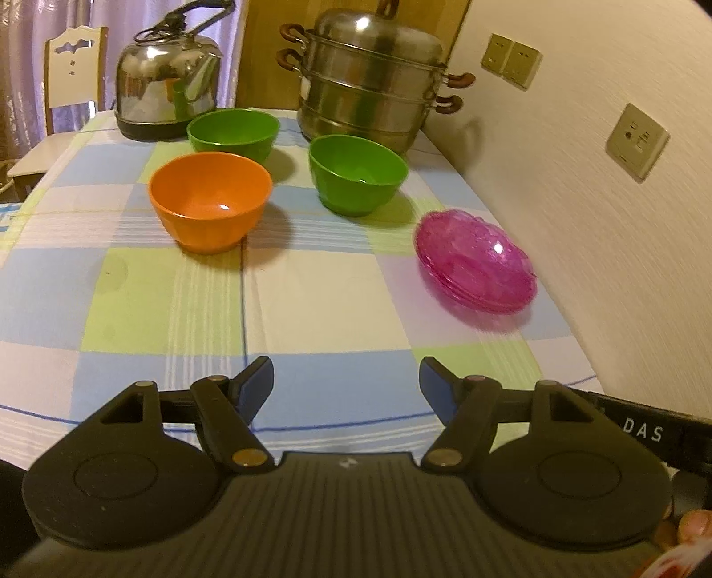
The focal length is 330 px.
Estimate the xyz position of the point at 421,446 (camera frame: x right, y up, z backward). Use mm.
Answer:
(66, -150, -272)

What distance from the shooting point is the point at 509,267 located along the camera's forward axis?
1.444 ft

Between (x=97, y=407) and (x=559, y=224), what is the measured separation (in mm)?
649

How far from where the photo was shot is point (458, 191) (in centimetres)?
62.9

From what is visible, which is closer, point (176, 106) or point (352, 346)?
point (352, 346)

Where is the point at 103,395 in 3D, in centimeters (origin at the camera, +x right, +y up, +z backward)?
(-21.9, -10.1, -22.4)

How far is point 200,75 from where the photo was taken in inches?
17.49

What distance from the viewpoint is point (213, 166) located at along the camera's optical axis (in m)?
0.395

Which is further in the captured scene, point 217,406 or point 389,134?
point 389,134

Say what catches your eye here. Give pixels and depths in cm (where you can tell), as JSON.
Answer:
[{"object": "tiered steel steamer pot", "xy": [374, 80], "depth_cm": 48.3}, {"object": "checked tablecloth", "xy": [312, 307], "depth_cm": 35.5}, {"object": "steel kettle", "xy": [167, 89], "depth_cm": 45.1}, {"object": "chair", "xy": [74, 67]}, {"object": "orange bowl", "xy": [210, 200], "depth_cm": 40.8}]

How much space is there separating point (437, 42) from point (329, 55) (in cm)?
19.7

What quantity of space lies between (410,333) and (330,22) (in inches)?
20.29

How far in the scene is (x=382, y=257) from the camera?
437mm

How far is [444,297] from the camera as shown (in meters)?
0.411

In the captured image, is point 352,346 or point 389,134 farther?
point 389,134

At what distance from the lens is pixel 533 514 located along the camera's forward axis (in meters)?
0.039

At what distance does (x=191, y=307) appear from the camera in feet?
1.040

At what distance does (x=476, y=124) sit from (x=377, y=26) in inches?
12.72
